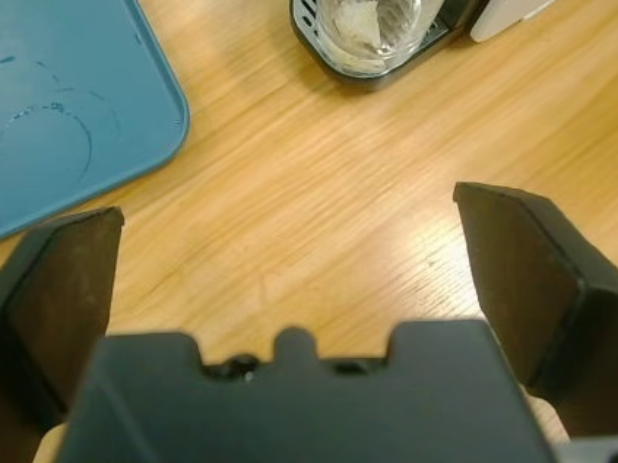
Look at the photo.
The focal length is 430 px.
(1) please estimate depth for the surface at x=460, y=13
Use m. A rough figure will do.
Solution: Close to 0.26 meters.
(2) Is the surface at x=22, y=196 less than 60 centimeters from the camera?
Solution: Yes.
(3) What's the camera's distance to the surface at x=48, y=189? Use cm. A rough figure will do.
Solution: The depth is 26 centimeters.
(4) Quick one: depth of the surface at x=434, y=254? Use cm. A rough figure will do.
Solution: Around 27 centimeters.
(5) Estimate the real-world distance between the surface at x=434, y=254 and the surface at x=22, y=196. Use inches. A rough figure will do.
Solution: Around 10 inches, point to point.
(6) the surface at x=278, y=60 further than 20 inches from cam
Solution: No.
